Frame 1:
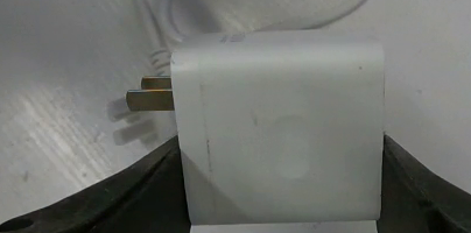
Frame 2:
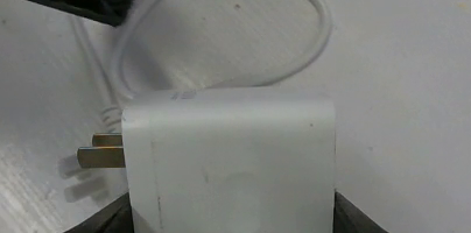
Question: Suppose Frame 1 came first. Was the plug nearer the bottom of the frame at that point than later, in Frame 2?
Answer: No

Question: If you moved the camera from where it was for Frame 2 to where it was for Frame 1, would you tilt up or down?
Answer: Down

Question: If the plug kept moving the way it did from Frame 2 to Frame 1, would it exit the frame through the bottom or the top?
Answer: The top

